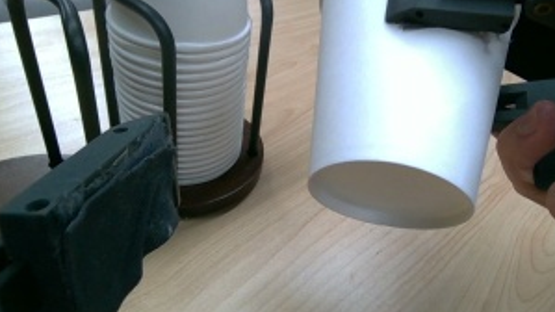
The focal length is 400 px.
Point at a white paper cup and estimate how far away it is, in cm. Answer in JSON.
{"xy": [405, 101], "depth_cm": 11.9}
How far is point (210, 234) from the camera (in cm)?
24.3
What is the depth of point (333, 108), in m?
0.130
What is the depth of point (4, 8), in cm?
128.5
